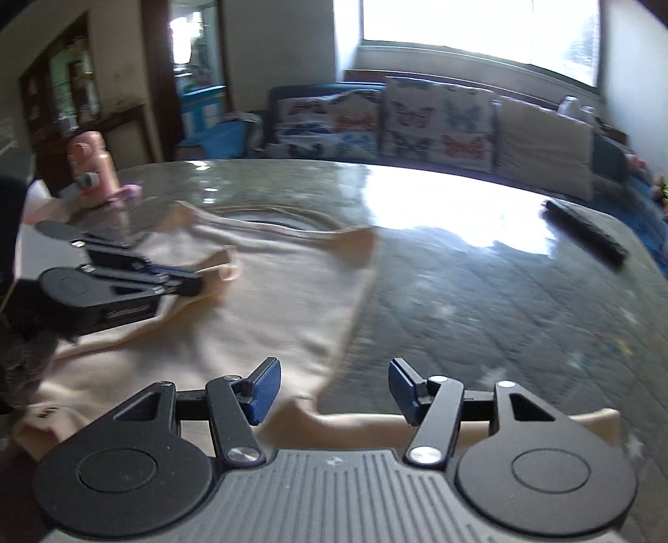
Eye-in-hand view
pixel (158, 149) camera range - 2.26m
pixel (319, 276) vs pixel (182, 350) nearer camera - Pixel (182, 350)
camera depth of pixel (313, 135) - 1.50m
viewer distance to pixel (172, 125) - 2.24m
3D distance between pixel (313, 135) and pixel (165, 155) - 1.68m
